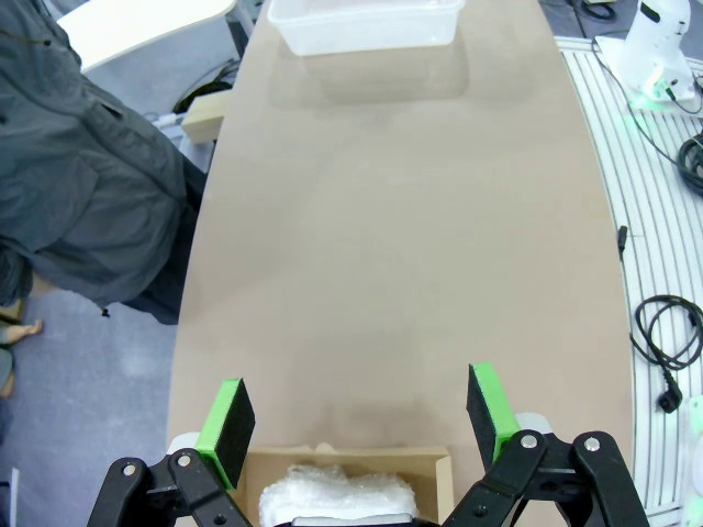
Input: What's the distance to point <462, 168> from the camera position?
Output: 526 mm
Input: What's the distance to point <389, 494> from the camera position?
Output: 343 mm
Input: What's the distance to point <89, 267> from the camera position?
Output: 593 mm
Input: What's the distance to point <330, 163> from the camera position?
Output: 564 mm
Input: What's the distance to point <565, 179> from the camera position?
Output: 495 mm
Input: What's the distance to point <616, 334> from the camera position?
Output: 418 mm
